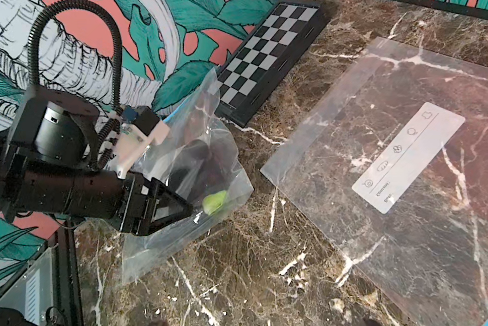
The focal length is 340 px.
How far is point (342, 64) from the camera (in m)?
0.540
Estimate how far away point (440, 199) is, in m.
0.353
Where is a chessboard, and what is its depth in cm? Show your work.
Location: (281, 37)
Opposite edges: (218, 115), (308, 3)
Span in the image = √((308 − 218)² + (115 − 3)²) = 144 px
Physical span ≈ 25.1 cm
Distance = focal length × physical span / span in the image = 340 × 25.1 / 144 = 59.3 cm
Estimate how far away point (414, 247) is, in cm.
34.3
